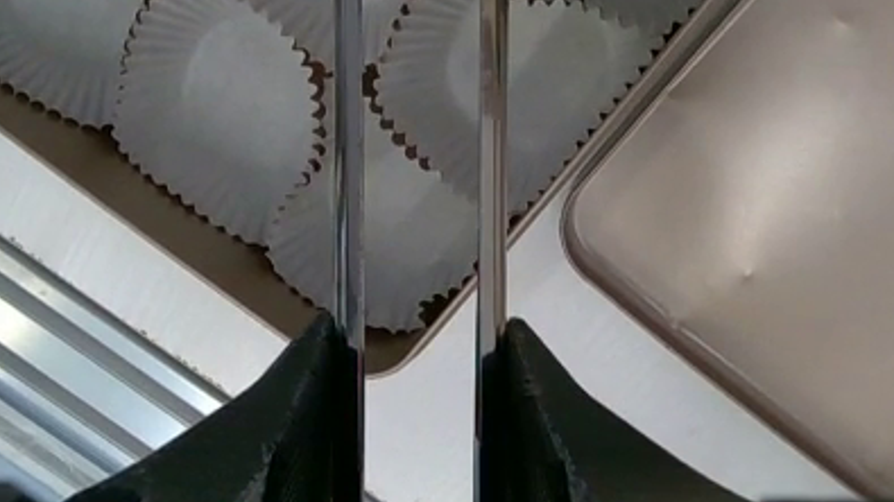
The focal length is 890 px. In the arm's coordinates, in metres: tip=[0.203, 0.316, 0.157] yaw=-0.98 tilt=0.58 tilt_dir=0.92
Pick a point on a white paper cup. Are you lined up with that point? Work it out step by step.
White paper cup: at (30, 1)
Spot straight below the gripper: (512, 157)
Error right in the image: about -0.160 m
Error up in the image: about 0.041 m
Image right, in the arm's axes = (cos(yaw), sin(yaw)) = (cos(-0.98), sin(-0.98)) = (0.557, -0.830)
Image up, in the arm's axes = (-sin(yaw), cos(yaw)) = (0.830, 0.557)
Move = error right * image right + error up * image up = -0.160 * (0.557, -0.830) + 0.041 * (0.830, 0.557) = (-0.055, 0.156) m
Target = tip + move = (0.203, 0.316) + (-0.055, 0.156) = (0.148, 0.472) m
Distance to move = sqrt((-0.055)^2 + 0.156^2) = 0.165 m
Lined up (within 0.02 m)? 0.165 >= 0.02, so no
